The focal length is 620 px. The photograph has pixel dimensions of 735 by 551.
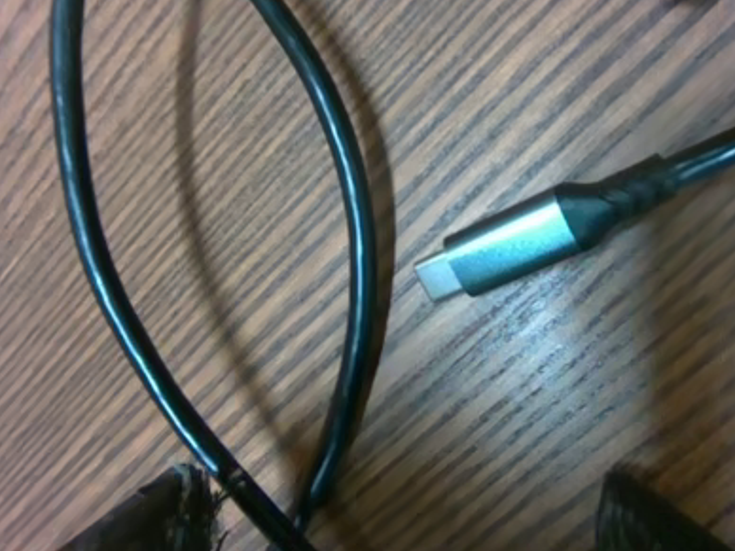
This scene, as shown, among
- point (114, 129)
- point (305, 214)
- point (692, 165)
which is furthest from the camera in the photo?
point (114, 129)

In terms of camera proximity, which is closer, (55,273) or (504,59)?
(504,59)

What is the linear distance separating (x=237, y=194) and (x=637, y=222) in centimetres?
7.9

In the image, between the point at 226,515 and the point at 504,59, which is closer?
the point at 504,59

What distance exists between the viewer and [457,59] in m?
0.111

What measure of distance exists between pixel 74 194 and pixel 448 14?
7.4 centimetres

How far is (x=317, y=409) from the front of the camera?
0.396 feet

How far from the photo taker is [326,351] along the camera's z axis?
120mm

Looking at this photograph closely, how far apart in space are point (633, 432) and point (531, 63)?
65mm

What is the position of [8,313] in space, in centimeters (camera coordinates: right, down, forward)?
(-8.8, 0.9, 15.8)

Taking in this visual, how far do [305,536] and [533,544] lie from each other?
0.044 meters

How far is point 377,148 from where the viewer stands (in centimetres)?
11.7

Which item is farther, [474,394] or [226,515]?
[226,515]

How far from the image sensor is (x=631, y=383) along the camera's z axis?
9.7 cm

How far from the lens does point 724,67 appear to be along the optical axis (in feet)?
0.304

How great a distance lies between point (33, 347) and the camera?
154 millimetres

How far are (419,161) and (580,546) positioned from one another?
0.072m

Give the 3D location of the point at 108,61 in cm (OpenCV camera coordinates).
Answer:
(-6.0, -5.0, 14.7)

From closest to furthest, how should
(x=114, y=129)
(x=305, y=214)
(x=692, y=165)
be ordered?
1. (x=692, y=165)
2. (x=305, y=214)
3. (x=114, y=129)

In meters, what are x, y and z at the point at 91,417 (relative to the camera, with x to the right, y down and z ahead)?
(-0.063, 0.033, 0.145)

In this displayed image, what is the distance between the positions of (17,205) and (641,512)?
154 mm

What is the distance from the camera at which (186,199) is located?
0.446 feet

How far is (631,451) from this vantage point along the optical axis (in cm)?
9.6
